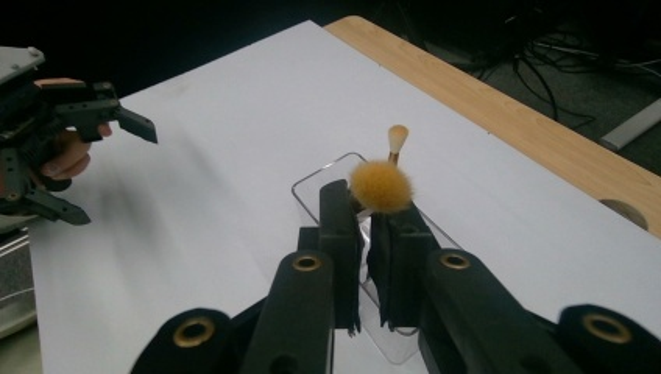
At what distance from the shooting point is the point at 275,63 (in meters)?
0.546

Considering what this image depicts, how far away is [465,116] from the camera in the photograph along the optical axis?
45.6cm

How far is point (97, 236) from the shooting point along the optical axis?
1.198 feet

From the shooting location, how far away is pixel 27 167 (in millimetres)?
269

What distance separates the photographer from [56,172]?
31.9cm

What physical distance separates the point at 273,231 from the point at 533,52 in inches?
71.48

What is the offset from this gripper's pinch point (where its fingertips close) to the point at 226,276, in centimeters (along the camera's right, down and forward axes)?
(-10.7, 7.9, 21.1)

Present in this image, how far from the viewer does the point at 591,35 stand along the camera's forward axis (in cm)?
151.7

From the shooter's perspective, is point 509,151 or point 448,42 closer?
point 509,151

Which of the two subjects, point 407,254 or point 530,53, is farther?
point 530,53

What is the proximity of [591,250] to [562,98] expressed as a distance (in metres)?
1.413

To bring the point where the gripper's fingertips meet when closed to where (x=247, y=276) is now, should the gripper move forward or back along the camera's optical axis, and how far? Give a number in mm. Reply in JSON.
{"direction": "forward", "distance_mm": 210}

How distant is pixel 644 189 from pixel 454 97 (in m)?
0.239

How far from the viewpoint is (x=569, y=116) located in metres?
1.363

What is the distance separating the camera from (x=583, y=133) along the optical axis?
51.05 inches

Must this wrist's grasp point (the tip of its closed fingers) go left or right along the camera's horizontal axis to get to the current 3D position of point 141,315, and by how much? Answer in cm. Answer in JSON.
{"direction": "left", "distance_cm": 18.1}

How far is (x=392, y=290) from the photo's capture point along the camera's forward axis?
7.9cm

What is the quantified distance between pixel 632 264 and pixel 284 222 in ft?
1.051

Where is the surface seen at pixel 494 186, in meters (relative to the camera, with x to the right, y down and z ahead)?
(0.175, -0.001, 0.359)

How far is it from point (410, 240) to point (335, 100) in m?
0.420

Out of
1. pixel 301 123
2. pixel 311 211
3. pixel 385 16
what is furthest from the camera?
pixel 385 16

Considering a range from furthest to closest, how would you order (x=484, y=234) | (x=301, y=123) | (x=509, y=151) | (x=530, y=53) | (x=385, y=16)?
1. (x=530, y=53)
2. (x=385, y=16)
3. (x=301, y=123)
4. (x=509, y=151)
5. (x=484, y=234)

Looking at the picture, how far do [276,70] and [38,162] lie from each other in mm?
331

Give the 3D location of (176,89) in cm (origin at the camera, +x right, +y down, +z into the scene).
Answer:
(-23.7, -15.1, 52.3)

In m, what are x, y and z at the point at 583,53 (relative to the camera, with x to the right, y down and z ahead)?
(1.182, -0.621, 1.566)

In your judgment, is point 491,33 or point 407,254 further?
point 491,33

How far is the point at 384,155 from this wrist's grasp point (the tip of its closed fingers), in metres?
0.299
